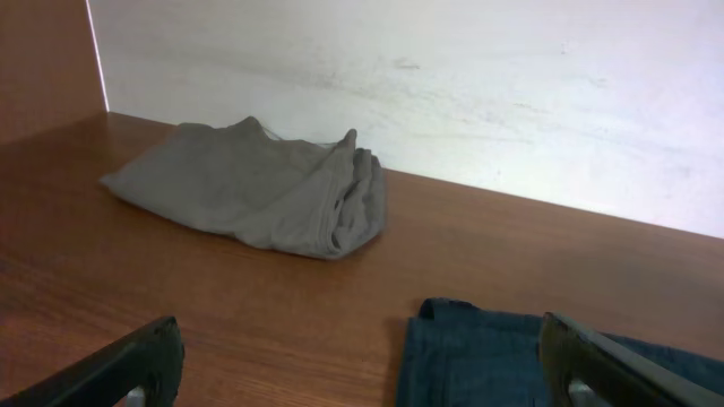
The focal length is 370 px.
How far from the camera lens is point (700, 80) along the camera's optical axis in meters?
0.502

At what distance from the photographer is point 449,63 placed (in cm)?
54.5

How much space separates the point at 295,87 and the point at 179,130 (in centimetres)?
19.3

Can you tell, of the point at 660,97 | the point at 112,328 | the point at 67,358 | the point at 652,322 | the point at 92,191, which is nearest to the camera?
the point at 67,358

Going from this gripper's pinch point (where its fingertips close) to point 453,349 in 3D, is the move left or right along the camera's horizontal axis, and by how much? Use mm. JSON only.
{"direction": "right", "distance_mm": 74}

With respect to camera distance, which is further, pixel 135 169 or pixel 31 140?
pixel 31 140

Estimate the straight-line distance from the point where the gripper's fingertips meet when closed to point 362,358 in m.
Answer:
0.221

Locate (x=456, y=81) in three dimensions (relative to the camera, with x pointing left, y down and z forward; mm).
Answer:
(-140, -185, 555)

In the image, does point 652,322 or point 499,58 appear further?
point 499,58

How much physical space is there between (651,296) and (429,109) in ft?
1.254

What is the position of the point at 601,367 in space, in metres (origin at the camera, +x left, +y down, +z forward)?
(-0.047, 0.032, 0.071)

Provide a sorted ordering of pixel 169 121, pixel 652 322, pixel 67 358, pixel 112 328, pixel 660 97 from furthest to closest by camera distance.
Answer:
pixel 169 121, pixel 660 97, pixel 652 322, pixel 112 328, pixel 67 358

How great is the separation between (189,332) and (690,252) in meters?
0.676

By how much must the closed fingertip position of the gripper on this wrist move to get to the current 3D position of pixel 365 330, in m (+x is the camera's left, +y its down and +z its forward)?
(-0.003, 0.078, 0.227)

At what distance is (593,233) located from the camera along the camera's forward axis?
1.796ft

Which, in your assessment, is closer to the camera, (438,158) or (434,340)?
(434,340)

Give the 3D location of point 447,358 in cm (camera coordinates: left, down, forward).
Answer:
(-6.7, 12.4, 29.2)

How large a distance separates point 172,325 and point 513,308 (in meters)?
0.359

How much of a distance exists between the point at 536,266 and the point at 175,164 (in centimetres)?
46.0

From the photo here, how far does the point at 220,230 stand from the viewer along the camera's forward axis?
15.24 inches

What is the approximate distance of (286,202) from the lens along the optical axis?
0.424 meters

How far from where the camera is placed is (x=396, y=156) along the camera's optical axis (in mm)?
626

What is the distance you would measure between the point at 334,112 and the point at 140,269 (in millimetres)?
378

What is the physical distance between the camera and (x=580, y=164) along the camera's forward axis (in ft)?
1.906

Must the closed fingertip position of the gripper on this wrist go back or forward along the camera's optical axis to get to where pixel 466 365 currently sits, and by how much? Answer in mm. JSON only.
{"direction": "forward", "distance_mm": 191}

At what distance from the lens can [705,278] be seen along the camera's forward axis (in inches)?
19.08

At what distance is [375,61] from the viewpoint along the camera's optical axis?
56.1 cm
